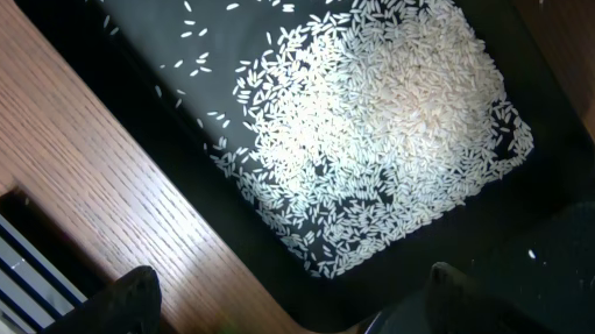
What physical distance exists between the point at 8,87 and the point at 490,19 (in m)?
0.286

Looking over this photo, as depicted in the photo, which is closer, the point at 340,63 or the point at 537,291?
the point at 340,63

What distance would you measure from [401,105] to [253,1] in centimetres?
10.4

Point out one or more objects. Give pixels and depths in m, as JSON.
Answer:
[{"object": "shallow black tray", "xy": [139, 104], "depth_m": 0.218}]

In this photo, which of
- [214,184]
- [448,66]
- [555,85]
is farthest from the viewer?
[214,184]

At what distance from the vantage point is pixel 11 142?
24.1 cm

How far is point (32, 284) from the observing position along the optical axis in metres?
0.253

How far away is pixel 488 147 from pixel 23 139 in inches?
11.56

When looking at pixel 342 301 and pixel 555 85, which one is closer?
pixel 555 85

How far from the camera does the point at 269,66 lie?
0.220m

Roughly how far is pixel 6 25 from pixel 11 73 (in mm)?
29

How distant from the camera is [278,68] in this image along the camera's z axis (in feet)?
0.720

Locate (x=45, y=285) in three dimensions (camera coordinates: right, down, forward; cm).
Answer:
(-17.0, 8.0, 25.3)

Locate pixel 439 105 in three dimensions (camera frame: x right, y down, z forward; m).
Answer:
(0.083, -0.036, 0.222)

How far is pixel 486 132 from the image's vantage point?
22.6 cm

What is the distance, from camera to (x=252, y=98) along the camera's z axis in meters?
0.226

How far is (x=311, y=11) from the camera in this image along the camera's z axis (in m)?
0.209

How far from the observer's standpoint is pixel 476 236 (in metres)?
0.231
